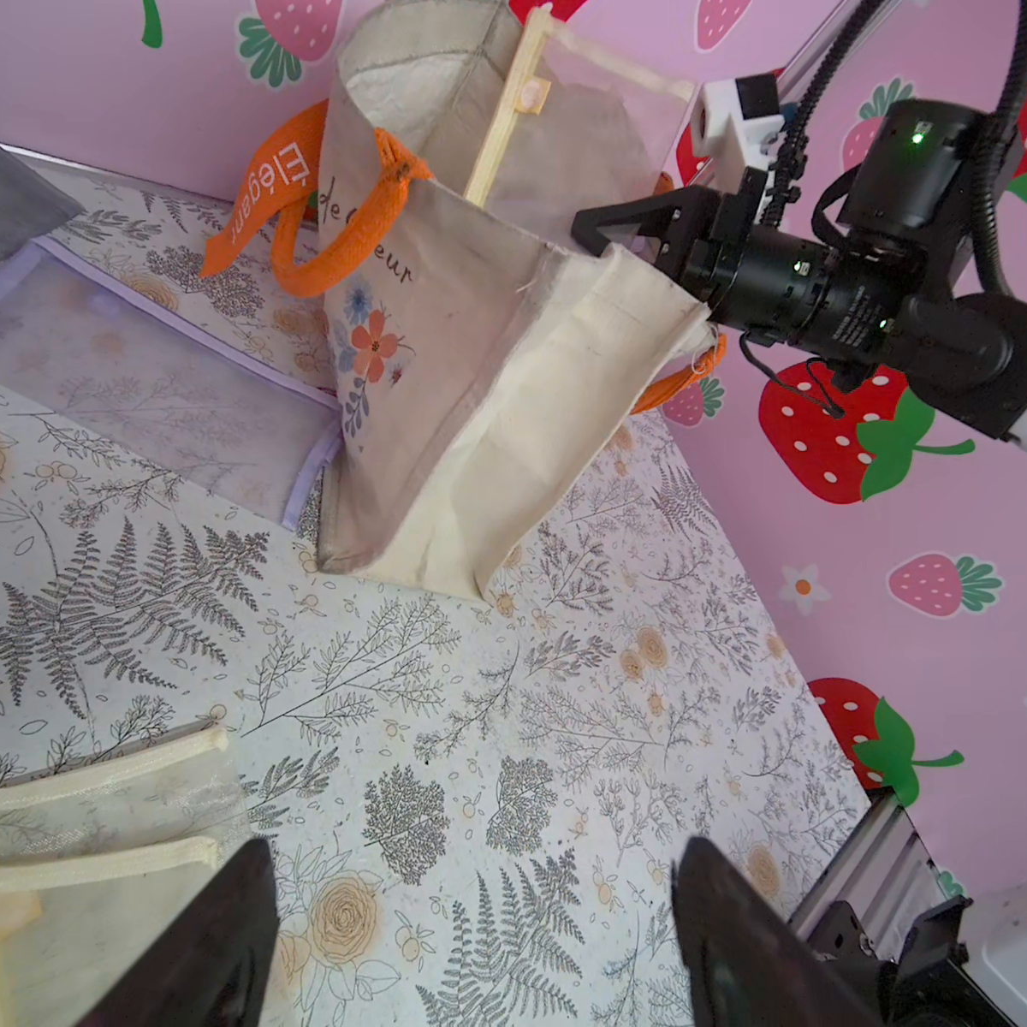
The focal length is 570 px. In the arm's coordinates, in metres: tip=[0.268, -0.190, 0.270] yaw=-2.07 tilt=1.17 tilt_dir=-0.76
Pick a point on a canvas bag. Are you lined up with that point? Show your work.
Canvas bag: pixel (507, 340)
Going straight down, the gripper lands at: (203, 938)
Error right in the image: about 0.047 m
Error up in the image: about 0.221 m
Image right, in the arm's axes = (cos(yaw), sin(yaw)) = (cos(-2.07), sin(-2.07)) = (-0.479, -0.878)
Image up, in the arm's axes = (-sin(yaw), cos(yaw)) = (0.878, -0.479)
Move = error right * image right + error up * image up = 0.047 * (-0.479, -0.878) + 0.221 * (0.878, -0.479) = (0.172, -0.147) m
Target = tip + move = (0.268, -0.190) + (0.172, -0.147) = (0.440, -0.337) m
Length of the move = sqrt(0.172^2 + (-0.147)^2) = 0.226 m
Lined up (within 0.02 m)? 0.226 >= 0.02, so no
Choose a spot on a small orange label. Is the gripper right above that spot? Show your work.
Small orange label: pixel (279, 183)
Going straight down, the gripper lands at: (203, 938)
Error right in the image: about -0.077 m (measured in the arm's xy plane; from this camera angle, the point appears right of the landing spot)
Error up in the image: about 0.379 m
Image right, in the arm's axes = (cos(yaw), sin(yaw)) = (cos(-2.07), sin(-2.07)) = (-0.479, -0.878)
Image up, in the arm's axes = (-sin(yaw), cos(yaw)) = (0.878, -0.479)
Move = error right * image right + error up * image up = -0.077 * (-0.479, -0.878) + 0.379 * (0.878, -0.479) = (0.370, -0.114) m
Target = tip + move = (0.268, -0.190) + (0.370, -0.114) = (0.638, -0.304) m
Length of the move = sqrt(0.370^2 + (-0.114)^2) = 0.387 m
Lined up (within 0.02 m)? 0.387 >= 0.02, so no
